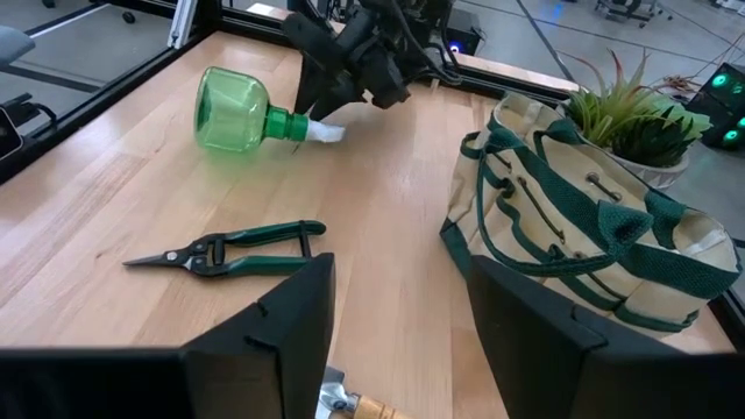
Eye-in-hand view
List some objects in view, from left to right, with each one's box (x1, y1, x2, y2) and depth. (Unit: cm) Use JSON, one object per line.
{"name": "green spray bottle", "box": [194, 68, 345, 151], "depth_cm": 37.0}
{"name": "potted succulent plant", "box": [563, 51, 710, 189], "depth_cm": 33.6}

